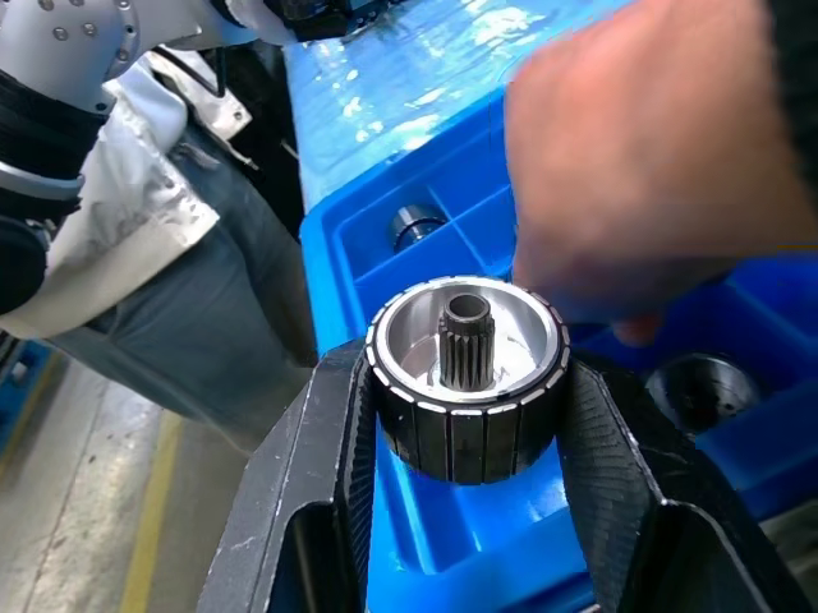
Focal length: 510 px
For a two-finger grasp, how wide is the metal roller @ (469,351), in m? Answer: 0.032 m
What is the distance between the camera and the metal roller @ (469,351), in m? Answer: 0.081 m
